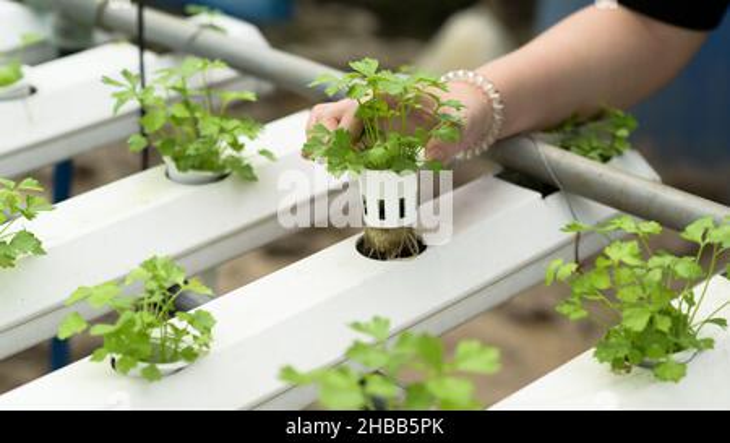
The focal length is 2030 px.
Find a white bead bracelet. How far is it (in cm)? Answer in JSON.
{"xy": [495, 109], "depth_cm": 169.9}
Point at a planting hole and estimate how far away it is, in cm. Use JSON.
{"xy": [395, 252], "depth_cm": 158.2}
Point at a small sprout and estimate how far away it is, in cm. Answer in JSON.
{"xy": [393, 365], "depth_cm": 124.1}
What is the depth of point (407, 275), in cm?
155.3
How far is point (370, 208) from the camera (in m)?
1.565
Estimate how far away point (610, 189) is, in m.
1.651
